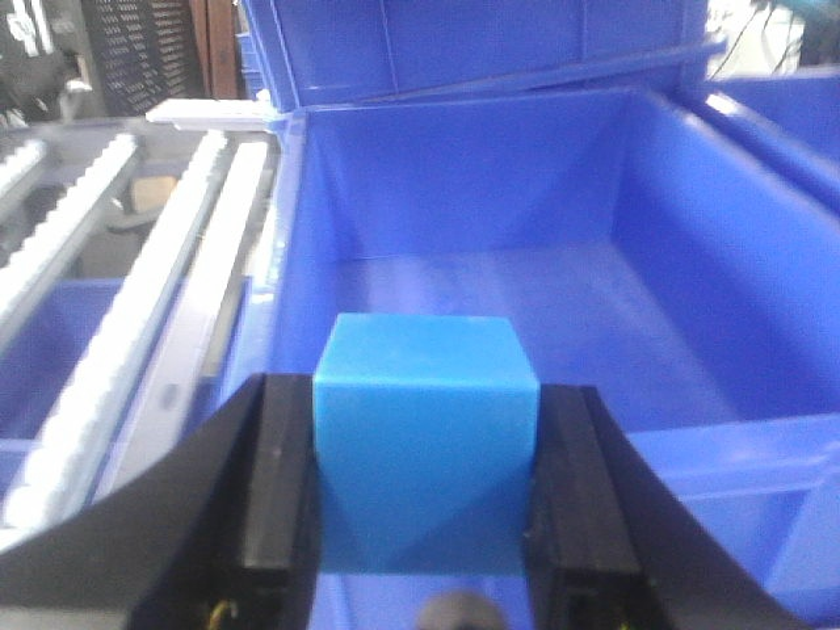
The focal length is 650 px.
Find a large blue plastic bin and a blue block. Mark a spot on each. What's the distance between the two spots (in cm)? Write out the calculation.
Large blue plastic bin: pixel (328, 51), depth ≈ 61.9 cm
Blue block: pixel (427, 400), depth ≈ 9.8 cm
Difference in the image plane ≈ 25.3 cm
Depth difference = 61.9 - 9.8 = 52.1 cm
Straight-line distance = √(difference in the image plane² + depth difference²) = √(25.3² + 52.1²) = 57.9 cm
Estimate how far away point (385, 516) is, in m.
0.10
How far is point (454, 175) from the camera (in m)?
0.64
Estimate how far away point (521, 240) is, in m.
0.69
